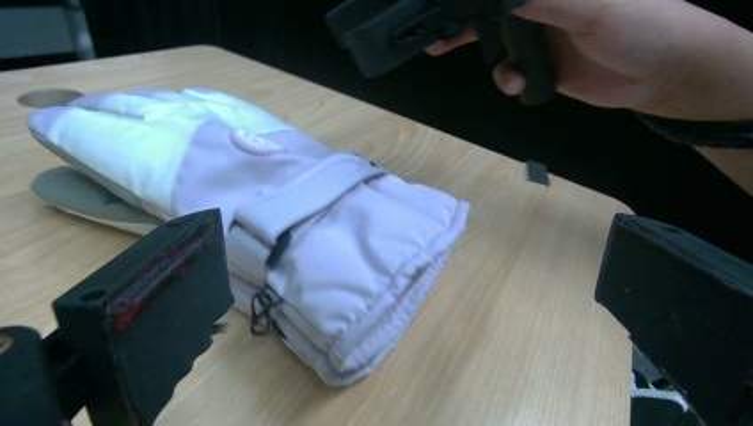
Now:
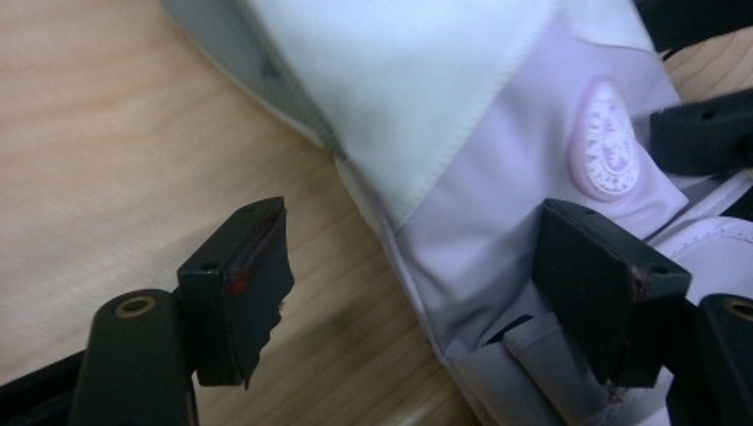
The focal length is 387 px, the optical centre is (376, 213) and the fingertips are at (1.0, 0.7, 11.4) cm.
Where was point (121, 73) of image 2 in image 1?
[10, 240]
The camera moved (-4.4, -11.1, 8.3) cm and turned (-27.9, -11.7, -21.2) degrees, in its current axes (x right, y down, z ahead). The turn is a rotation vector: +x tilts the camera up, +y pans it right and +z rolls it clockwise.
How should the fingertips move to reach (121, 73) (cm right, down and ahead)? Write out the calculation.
Same point in image 1: (10, 240)
Lens distortion: small
Corrected for the turn = (10, 240) rotated by (27.9, 11.7, 21.2) degrees = (140, -71)
Parallax in y = -71 − 73 = -144 px
Pixels from centre = -71 − 213 = -284 px
Depth = (focal length × move down − pixels from centre × move ahead) ÷ parallax = (387 × (-11.1) − (-284) × 8.3) ÷ (-144) = (-4295.7 − (-2357.2)) ÷ (-144) = -1938.5 ÷ (-144) = 13.5 cm
Right of the camera = (x − centre x) × depth ÷ focal length = (121 − 376) × 13.5 ÷ 387 = -8.9 cm
Down from the camera = (y − centre y) × depth ÷ focal length = (73 − 213) × 13.5 ÷ 387 = -4.9 cm
From the fingertips = (right, down, depth) − fingertips = (-8.9, -4.9, 13.5) − (1.0, 0.7, 11.4) = (-9.9, -5.6, 2.1) cm
If I closed now, would that point be between the fingertips? no
